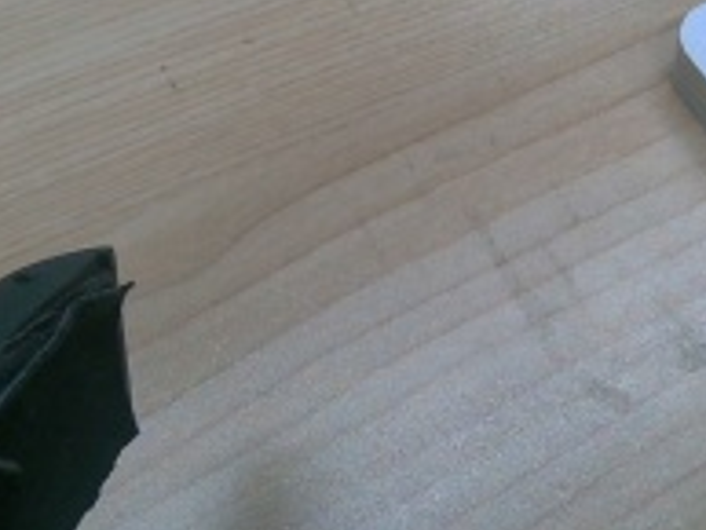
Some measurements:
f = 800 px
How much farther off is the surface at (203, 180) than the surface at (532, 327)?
About 2 centimetres
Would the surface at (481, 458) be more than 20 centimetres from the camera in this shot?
No
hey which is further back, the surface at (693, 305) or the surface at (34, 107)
The surface at (34, 107)
